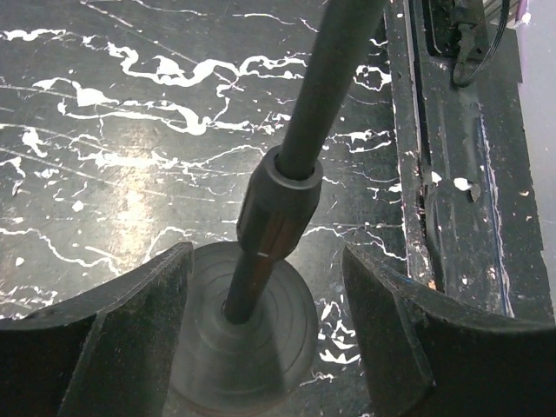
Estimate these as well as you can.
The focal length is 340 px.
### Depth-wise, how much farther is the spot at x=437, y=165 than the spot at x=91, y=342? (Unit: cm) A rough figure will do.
25 cm

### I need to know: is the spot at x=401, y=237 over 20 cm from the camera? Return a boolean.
true

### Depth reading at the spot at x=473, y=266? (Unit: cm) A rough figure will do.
31 cm

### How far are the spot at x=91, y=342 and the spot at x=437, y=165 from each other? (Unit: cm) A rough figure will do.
33 cm

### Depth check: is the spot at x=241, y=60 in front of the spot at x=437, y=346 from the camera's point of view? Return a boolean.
false

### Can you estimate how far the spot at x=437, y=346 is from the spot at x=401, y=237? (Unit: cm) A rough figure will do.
24 cm

